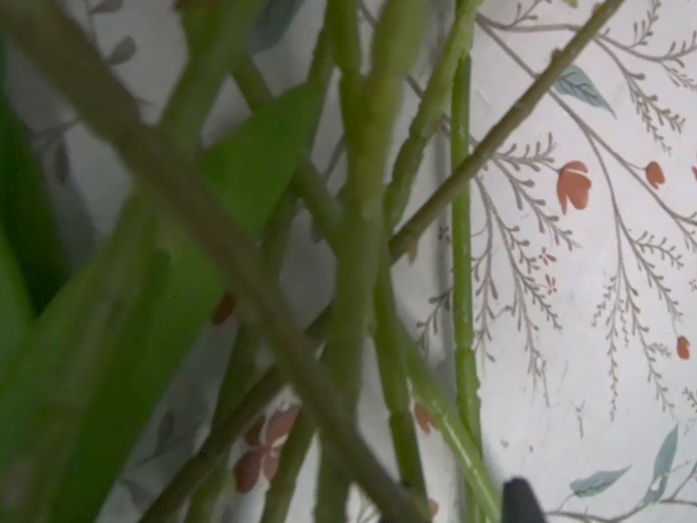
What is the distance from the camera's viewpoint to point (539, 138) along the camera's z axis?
146 millimetres

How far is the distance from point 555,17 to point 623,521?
0.154m

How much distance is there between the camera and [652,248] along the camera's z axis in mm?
170

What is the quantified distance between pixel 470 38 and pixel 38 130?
8.5cm

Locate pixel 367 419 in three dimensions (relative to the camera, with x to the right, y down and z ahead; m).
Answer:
(0.006, 0.033, 0.129)

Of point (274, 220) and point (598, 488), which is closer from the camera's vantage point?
point (274, 220)

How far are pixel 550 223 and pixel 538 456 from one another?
6.3 centimetres

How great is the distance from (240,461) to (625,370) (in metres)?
0.123

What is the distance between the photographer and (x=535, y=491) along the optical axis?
155 mm

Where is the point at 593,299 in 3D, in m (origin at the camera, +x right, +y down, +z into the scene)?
(0.078, 0.011, 0.160)

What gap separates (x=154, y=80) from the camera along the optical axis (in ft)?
0.345

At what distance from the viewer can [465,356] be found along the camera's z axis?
13.0cm

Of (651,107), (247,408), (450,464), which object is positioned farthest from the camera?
(651,107)

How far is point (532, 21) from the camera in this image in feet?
0.464

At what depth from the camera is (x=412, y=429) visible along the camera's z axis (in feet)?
0.373

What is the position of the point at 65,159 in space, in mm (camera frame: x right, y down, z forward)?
(-46, -17, 101)

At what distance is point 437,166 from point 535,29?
0.053 metres

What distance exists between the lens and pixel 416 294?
13.2cm

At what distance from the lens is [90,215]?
0.104 meters

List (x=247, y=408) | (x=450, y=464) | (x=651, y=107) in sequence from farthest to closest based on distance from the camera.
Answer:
1. (x=651, y=107)
2. (x=450, y=464)
3. (x=247, y=408)

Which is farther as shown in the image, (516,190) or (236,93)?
(516,190)
